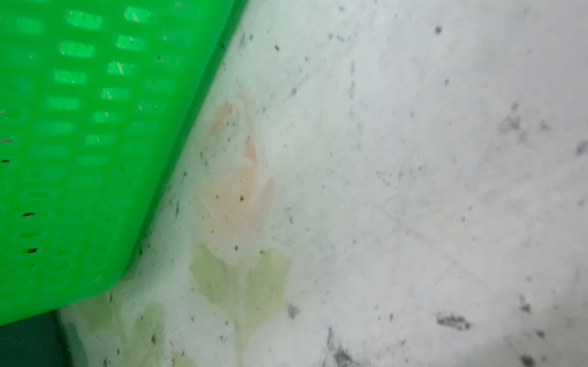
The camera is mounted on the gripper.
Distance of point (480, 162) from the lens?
9.2 centimeters.
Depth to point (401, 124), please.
10.8 centimeters.
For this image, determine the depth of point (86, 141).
14.9 centimeters.
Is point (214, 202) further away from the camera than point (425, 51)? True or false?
True.
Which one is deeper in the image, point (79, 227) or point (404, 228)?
Point (79, 227).
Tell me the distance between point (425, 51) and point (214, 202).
8.8 centimeters.
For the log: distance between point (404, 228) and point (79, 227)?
11.3 centimeters.
